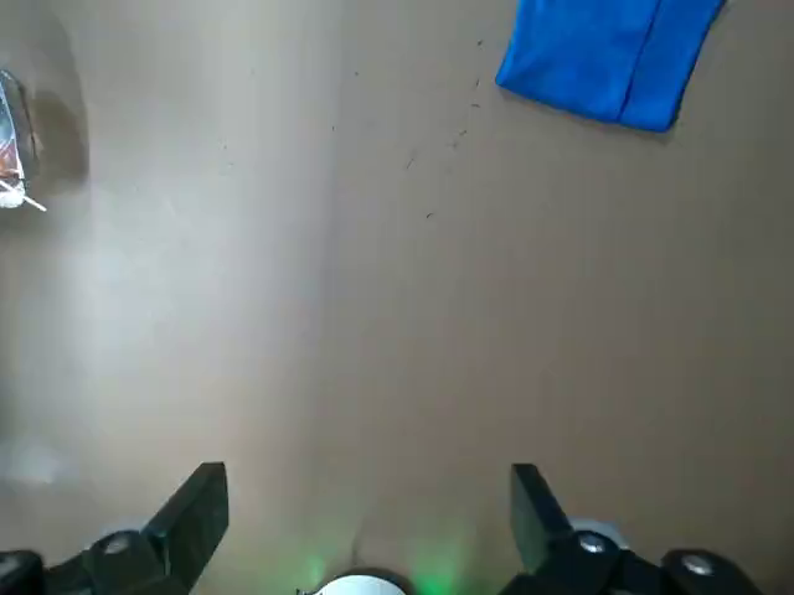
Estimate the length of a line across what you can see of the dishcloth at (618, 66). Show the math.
Real size ≈ 18.0 cm
Endpoints: (500, 66), (694, 66)
Size in pixels = 694 - 500 = 194 px
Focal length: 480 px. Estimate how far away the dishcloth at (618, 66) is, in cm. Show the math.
Distance from the camera = focal length × real size / size in pixels = 480 × 18.0 / 194 = 44.5 cm
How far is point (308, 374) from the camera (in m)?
0.572
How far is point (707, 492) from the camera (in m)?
0.592
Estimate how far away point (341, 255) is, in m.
0.524
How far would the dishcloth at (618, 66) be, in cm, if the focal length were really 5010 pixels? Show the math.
Distance from the camera = focal length × real size / size in pixels = 5010 × 18.0 / 194 = 464.8 cm
